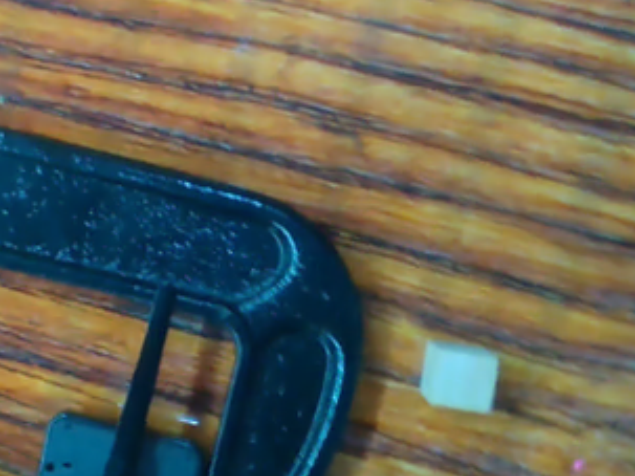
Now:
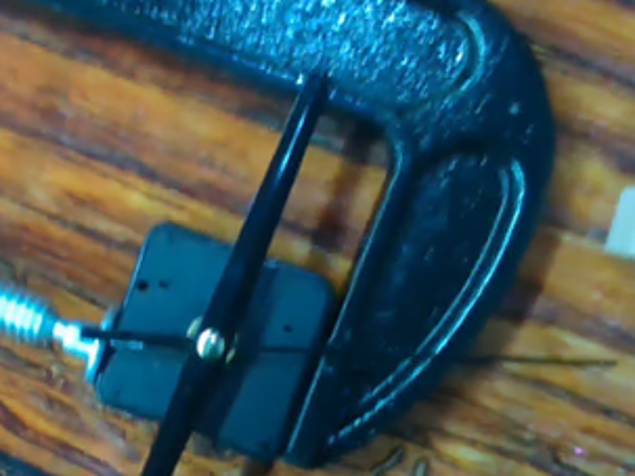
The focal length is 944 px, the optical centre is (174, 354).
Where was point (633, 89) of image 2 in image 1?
[427, 262]
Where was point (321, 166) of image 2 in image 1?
[186, 345]
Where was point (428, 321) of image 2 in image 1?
[283, 471]
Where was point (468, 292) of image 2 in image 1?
[311, 443]
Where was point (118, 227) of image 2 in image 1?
[30, 411]
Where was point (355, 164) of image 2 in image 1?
[213, 340]
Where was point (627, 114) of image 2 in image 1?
[424, 279]
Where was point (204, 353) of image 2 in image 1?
out of view
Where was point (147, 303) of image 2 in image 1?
out of view
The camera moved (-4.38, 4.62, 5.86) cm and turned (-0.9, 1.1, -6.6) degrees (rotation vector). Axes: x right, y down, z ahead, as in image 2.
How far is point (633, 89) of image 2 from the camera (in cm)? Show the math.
Match in image 1: (427, 262)
Lens distortion: small
With the camera's turn undone = (427, 262) rotated by (0.9, -1.1, 6.6) degrees = (418, 276)
Disparity in x = 418 - 633 = -215 px
Pixels from centre = 418 - 174 = 244 px
Depth = (focal length * move right - pixels from centre * move ahead) / disparity = (944 * (-4.38) - 244 * 5.86) / (-215) = (-4134.72 - 1429.84) / (-215) = -5564.56 / (-215) = 25.9 cm
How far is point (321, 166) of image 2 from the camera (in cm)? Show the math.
Match in image 1: (186, 345)
Lens distortion: small
With the camera's turn undone = (186, 345) rotated by (0.9, -1.1, 6.6) degrees = (170, 331)
Disparity in y = 331 - 166 = 165 px
Pixels from centre = 331 - 354 = -23 px
Depth = (focal length * move down - pixels from centre * move ahead) / disparity = (944 * 4.62 - (-23) * 5.86) / 165 = (4361.28 - (-134.78)) / 165 = 4496.06 / 165 = 27.2 cm
